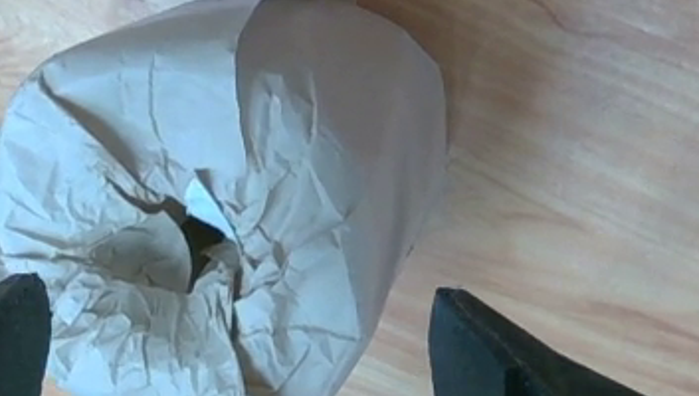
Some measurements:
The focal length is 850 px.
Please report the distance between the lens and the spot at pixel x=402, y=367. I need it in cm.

34.0 cm

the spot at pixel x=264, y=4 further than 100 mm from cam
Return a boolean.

True

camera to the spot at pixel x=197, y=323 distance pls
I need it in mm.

207 mm

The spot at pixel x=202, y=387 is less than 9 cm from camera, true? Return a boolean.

False

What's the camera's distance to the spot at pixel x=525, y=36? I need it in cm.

28.7 cm

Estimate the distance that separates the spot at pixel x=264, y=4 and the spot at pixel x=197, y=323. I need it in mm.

79 mm

